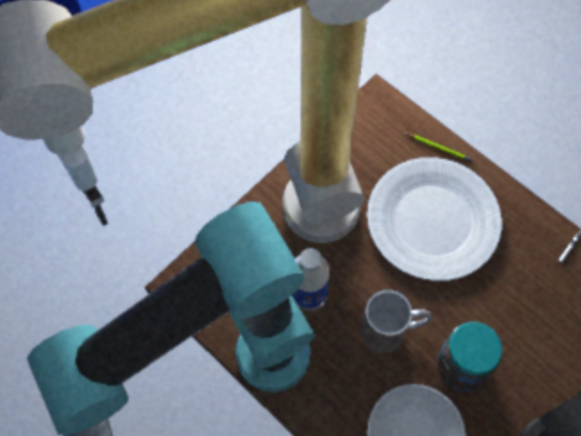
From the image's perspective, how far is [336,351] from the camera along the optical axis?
1260 millimetres

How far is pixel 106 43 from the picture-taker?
0.777 m

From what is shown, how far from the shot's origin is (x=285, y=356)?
109.7 centimetres

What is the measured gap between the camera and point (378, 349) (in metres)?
1.243

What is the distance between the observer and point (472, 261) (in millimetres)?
1301

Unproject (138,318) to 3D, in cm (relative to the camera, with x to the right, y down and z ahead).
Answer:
(-16.1, 10.6, 87.4)

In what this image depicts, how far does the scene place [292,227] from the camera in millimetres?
1330

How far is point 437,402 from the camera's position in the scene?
1209 mm

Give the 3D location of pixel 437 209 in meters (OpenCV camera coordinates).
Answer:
(0.243, -0.014, 1.350)

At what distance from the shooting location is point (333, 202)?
47.91 inches

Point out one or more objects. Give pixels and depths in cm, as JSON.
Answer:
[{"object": "mug", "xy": [388, 318], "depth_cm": 127.5}, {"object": "plate", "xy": [435, 218], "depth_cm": 134.3}, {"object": "bottle", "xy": [313, 283], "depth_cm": 117.9}, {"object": "bowl", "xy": [417, 435], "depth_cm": 120.5}]
